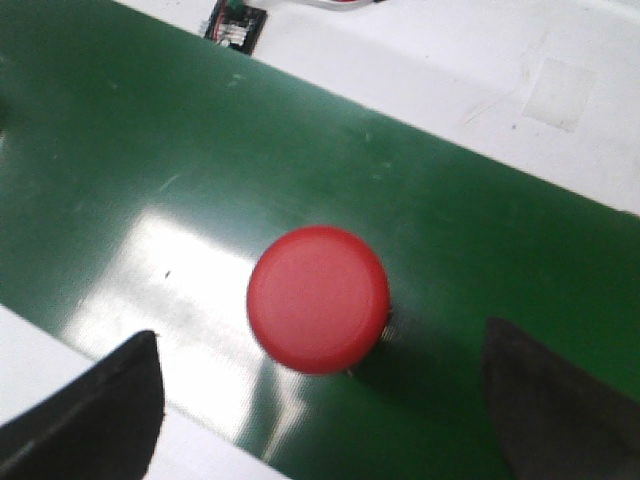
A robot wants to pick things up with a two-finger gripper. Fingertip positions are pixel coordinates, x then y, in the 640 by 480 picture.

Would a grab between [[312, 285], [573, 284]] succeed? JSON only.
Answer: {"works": false, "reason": "finger_hits_object"}

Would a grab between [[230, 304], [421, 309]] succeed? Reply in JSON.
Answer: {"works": true}

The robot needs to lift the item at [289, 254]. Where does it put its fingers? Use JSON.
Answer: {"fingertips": [[249, 378], [396, 239]]}

